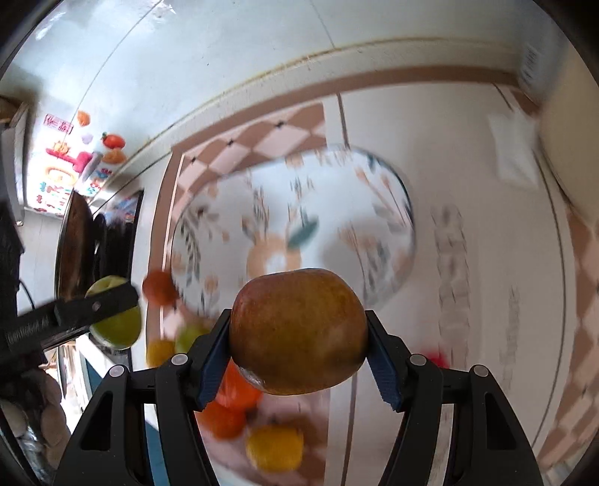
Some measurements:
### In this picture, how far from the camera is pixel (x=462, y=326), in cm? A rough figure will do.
15 cm

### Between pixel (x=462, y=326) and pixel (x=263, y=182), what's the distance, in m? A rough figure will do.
0.24 m

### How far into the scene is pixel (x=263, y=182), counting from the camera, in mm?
237 mm

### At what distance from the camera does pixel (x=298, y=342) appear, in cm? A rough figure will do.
8 cm

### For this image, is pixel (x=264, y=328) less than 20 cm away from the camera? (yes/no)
yes

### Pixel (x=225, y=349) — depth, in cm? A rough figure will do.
9 cm

